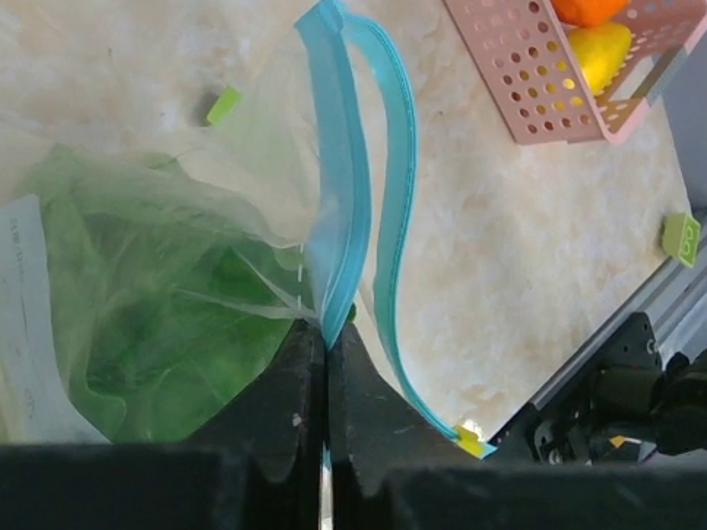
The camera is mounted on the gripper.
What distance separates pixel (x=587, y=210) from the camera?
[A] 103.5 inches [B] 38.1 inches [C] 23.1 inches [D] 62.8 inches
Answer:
C
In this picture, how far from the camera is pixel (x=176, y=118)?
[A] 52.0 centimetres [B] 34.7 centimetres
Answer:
B
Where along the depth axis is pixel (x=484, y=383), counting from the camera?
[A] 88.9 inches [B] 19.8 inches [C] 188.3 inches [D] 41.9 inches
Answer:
B
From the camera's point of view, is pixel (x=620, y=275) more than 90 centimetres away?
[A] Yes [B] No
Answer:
B
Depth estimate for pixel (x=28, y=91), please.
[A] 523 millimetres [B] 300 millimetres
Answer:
B
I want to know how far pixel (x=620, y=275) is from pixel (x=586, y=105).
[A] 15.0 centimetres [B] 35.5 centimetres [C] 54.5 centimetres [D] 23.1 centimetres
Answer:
D
